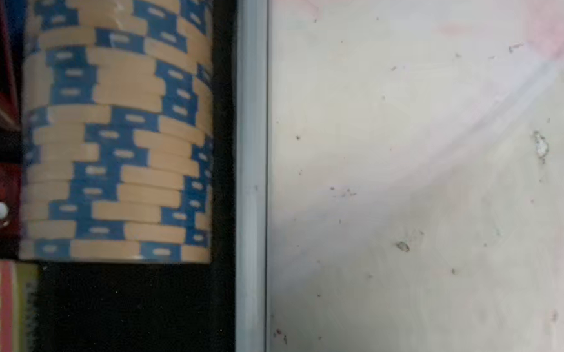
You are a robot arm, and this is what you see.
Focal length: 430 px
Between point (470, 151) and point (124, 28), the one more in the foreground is point (124, 28).
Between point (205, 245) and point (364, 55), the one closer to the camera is point (205, 245).
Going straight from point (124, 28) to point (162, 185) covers 0.030 metres.
